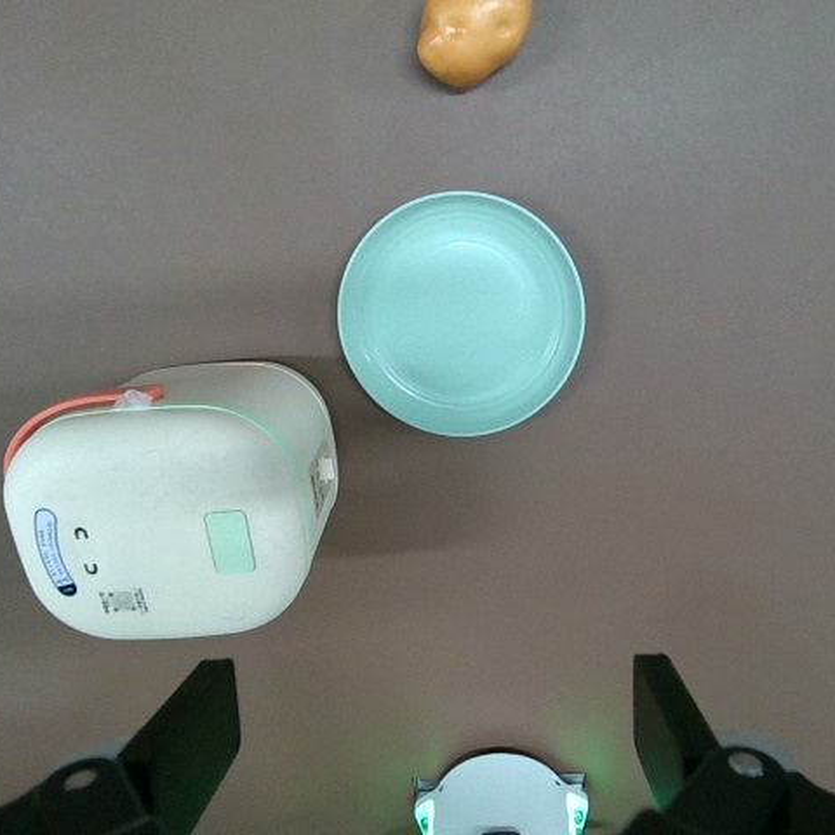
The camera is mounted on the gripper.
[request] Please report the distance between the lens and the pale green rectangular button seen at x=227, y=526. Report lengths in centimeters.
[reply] About 42.5 cm from the camera.
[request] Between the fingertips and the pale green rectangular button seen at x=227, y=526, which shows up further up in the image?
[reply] The pale green rectangular button seen at x=227, y=526 is further up in the image.
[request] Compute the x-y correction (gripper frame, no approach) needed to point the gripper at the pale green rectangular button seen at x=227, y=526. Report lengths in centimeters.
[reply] Shift 15.5 cm to the left and 5.0 cm down.
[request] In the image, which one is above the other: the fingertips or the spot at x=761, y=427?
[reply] The spot at x=761, y=427 appears above the fingertips in the image.
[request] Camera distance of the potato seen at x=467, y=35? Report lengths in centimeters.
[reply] About 45.6 cm from the camera.
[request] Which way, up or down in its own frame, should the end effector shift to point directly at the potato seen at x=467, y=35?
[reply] In the gripper frame, pointing straight at the potato seen at x=467, y=35 requires the gripper to move up.
